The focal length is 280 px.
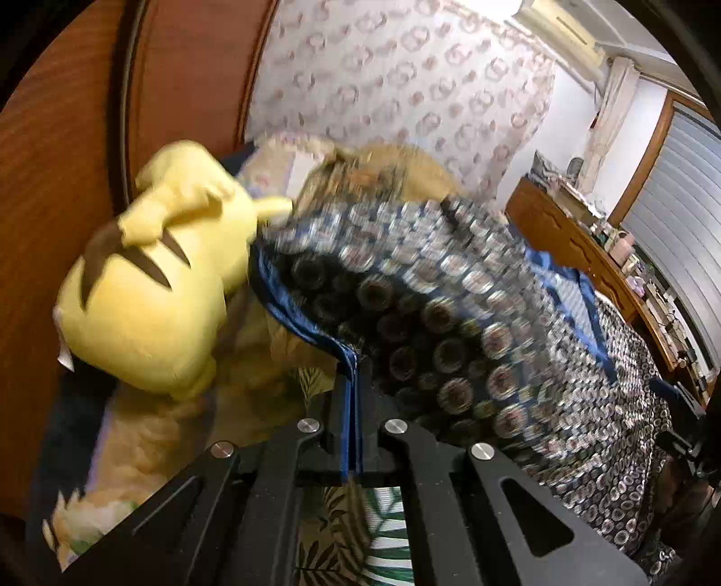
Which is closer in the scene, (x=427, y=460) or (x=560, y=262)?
(x=427, y=460)

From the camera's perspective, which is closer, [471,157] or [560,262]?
[560,262]

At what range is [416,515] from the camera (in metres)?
0.045

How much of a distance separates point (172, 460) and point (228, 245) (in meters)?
0.323

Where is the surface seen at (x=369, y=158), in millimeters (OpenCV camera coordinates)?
(17, -149, 260)

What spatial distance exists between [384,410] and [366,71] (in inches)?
81.89

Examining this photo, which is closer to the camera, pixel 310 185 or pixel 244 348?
pixel 310 185

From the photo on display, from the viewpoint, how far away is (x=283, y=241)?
128 millimetres

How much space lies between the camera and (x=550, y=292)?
30.2cm

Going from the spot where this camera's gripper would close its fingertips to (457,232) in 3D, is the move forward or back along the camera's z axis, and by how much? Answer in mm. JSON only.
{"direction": "forward", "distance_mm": 62}

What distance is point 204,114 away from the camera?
595 millimetres

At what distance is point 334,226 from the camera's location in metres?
0.147

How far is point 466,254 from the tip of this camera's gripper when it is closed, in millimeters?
105

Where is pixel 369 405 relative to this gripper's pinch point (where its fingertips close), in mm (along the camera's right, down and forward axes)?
(6, -1, -43)

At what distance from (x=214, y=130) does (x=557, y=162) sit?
2555mm

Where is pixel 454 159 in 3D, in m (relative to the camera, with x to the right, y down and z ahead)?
(0.784, -1.110, 1.856)

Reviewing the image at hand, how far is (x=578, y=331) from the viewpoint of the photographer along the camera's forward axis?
0.274 metres

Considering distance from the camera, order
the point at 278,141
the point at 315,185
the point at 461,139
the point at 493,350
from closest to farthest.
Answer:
the point at 493,350 → the point at 315,185 → the point at 278,141 → the point at 461,139

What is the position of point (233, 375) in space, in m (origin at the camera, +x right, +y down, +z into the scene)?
(-0.162, 0.097, 0.343)

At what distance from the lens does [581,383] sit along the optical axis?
202 mm

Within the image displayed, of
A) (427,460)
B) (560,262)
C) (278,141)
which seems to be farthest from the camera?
(560,262)

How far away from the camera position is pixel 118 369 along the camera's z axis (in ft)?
0.739

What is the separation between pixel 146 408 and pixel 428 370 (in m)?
0.360

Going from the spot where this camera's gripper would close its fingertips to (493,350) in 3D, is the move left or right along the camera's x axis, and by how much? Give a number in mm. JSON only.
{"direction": "right", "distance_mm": 66}

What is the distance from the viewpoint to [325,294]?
12.8 cm

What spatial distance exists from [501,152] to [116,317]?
2.424 meters

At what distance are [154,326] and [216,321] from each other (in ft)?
0.341
